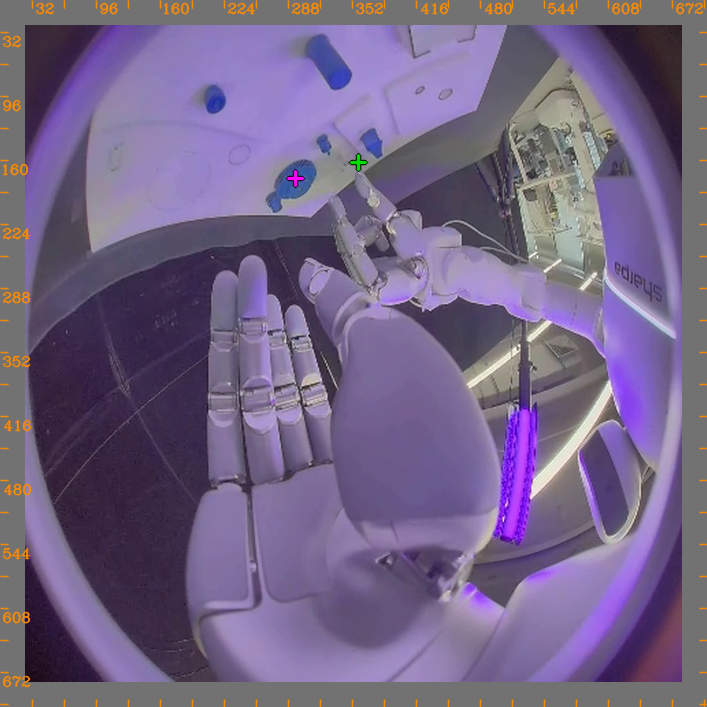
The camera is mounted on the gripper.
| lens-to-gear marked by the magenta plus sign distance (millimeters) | 198 |
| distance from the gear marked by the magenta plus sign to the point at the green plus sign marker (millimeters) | 127 |
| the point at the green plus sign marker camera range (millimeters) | 251 |
